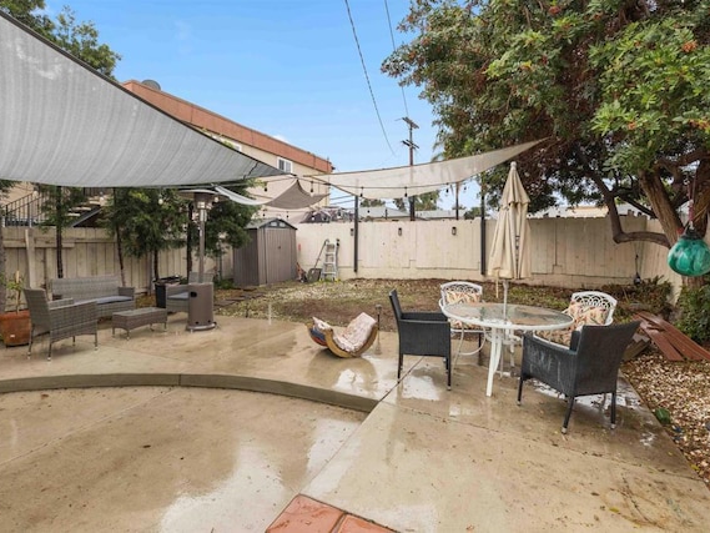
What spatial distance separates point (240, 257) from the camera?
10447mm

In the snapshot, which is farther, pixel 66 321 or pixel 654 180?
pixel 654 180

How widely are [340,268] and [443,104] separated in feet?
20.6

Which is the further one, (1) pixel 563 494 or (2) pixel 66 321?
(2) pixel 66 321

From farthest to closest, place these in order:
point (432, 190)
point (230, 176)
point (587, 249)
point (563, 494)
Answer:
1. point (587, 249)
2. point (432, 190)
3. point (230, 176)
4. point (563, 494)

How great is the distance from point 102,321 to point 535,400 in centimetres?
644

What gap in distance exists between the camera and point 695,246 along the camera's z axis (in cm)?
384

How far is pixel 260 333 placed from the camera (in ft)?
17.4

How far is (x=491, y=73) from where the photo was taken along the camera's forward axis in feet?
12.5

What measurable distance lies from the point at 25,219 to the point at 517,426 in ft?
35.4

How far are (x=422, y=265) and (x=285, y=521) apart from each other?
9549 millimetres

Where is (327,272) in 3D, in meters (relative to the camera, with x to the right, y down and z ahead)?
(-0.89, 0.19, 11.74)

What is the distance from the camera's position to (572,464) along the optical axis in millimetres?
2297

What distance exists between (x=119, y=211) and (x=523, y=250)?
712cm

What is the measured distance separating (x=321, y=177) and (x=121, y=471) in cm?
426

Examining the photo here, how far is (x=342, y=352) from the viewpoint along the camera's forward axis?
420cm

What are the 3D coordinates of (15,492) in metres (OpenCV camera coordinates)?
(-2.00, 1.33, 2.11)

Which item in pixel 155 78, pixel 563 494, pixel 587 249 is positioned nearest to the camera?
pixel 563 494

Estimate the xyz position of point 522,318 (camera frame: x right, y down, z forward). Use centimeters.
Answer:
(153, 48, 348)

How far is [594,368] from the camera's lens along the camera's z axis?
8.91 feet

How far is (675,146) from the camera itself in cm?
584

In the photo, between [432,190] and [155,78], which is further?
[155,78]

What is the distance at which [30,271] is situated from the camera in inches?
243
